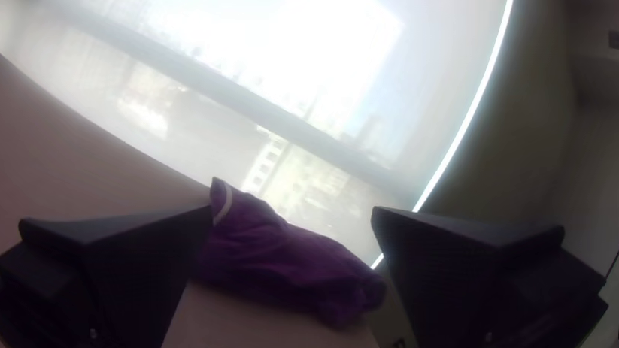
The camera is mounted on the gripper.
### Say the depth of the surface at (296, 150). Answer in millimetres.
Approximately 624 millimetres

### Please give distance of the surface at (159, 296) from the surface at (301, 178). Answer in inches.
Approximately 23.0 inches

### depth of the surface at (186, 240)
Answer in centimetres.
Approximately 8.3 centimetres

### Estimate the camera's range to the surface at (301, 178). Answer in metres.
Approximately 0.649 metres

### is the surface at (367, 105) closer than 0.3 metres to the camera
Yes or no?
No

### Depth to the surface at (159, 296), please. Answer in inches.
Approximately 2.6 inches

